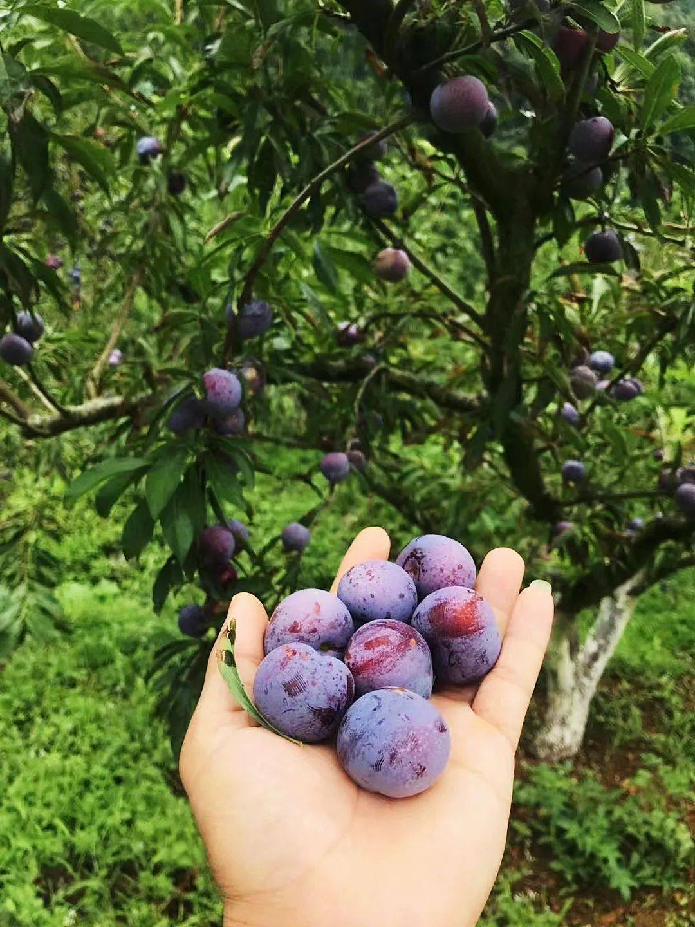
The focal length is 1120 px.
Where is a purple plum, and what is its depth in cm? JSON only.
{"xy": [394, 743], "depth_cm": 35.7}
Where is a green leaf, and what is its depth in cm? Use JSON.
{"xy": [239, 685], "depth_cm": 36.5}
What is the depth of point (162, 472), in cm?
44.2
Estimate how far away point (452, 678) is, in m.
0.417
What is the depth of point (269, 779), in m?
0.356
